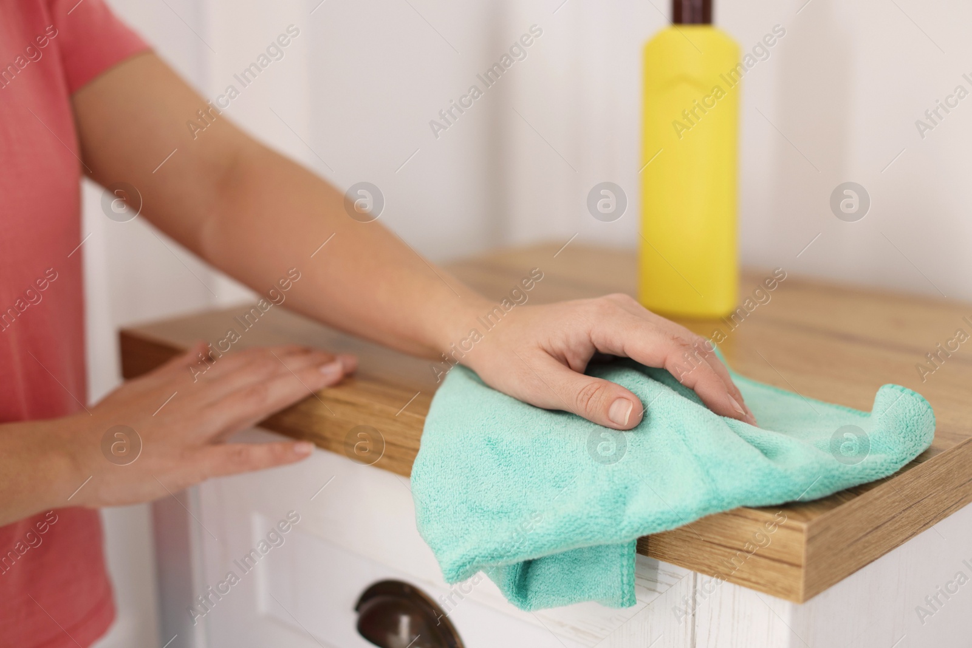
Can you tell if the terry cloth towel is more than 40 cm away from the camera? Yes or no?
Yes.

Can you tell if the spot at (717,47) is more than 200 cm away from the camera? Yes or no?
No.

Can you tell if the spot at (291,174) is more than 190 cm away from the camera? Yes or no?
No.

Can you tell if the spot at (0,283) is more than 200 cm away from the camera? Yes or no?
No.

